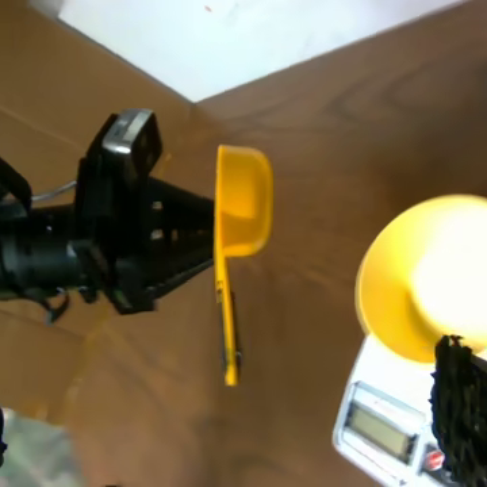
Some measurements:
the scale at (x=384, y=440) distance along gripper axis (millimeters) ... 178
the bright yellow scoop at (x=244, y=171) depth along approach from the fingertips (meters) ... 0.15
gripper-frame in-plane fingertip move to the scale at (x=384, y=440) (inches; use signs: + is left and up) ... (-6, -8)
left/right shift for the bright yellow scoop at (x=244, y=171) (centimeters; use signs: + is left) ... -2
